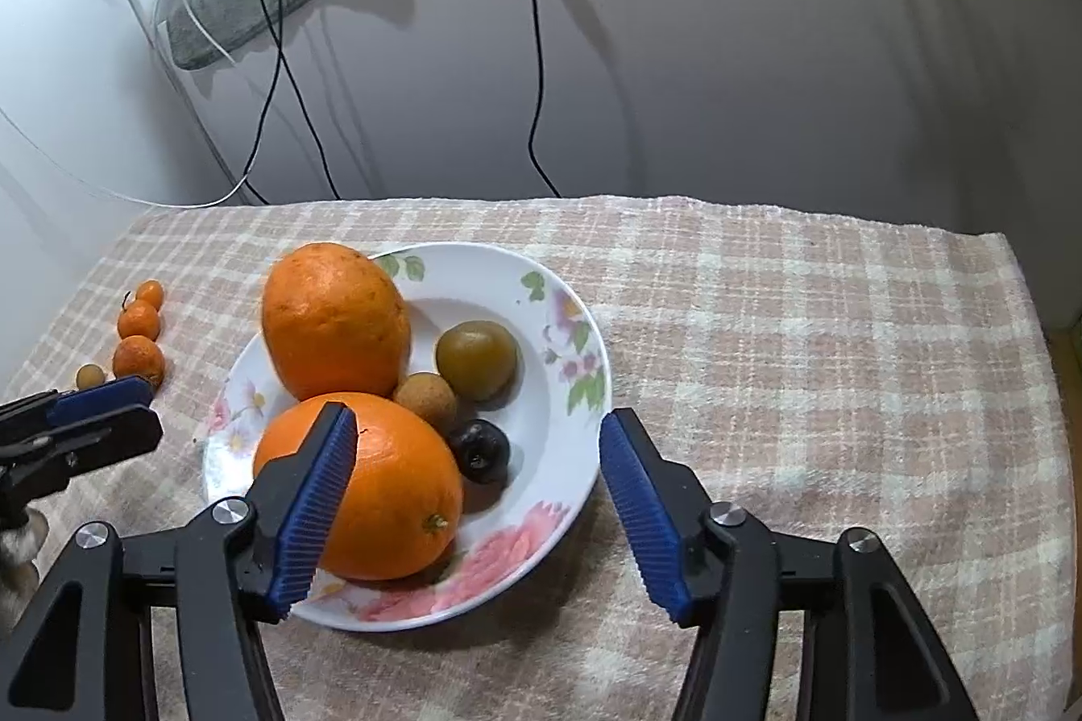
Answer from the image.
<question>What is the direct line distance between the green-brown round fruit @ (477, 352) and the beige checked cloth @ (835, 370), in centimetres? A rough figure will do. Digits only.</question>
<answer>16</answer>
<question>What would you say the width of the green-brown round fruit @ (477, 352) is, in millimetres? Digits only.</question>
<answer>32</answer>
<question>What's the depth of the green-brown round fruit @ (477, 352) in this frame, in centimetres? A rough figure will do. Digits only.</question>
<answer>20</answer>
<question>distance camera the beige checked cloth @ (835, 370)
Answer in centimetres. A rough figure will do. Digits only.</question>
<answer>17</answer>
